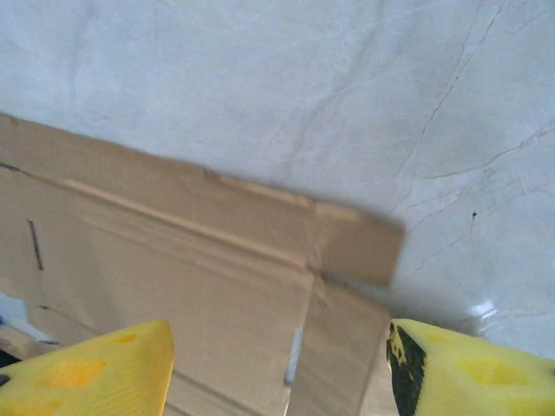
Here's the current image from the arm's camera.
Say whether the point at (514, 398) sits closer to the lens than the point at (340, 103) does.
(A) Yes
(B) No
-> A
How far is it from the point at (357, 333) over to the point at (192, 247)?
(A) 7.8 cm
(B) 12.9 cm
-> B
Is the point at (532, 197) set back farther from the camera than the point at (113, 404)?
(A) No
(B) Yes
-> B
